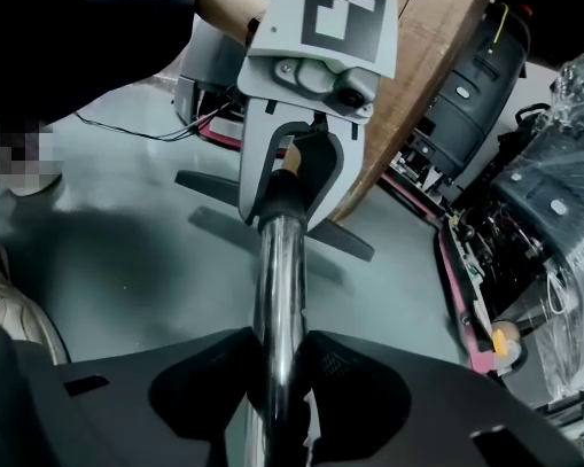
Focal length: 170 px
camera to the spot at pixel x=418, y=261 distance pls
438 millimetres
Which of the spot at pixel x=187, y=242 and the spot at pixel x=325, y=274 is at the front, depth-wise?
the spot at pixel x=187, y=242
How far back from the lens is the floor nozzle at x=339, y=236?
194 millimetres
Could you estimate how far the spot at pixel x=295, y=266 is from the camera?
122 millimetres
